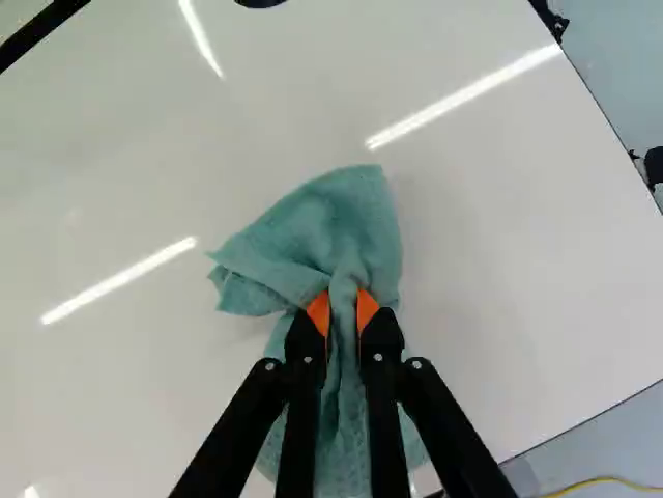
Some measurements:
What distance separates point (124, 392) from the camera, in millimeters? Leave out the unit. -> 235
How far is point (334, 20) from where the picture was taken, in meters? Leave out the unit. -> 0.223
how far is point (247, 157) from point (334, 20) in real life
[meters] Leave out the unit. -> 0.149
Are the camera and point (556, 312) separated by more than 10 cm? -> Yes
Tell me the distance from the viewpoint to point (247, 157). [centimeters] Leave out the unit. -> 23.0
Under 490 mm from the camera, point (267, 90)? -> Yes
